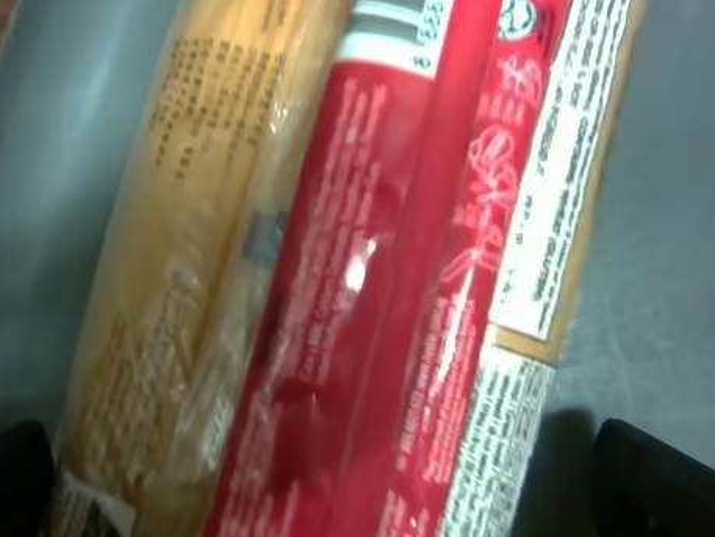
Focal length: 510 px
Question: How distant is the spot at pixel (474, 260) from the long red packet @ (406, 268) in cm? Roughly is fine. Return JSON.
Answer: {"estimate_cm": 1}

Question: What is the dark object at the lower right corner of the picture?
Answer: It appears to be a finger of the gripper.

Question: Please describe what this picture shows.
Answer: The picture is a blurry close-up of long packages in red, golden-brown and clear wrapping, lying side by side on a grey surface, with dark gripper fingers visible at the lower edges.

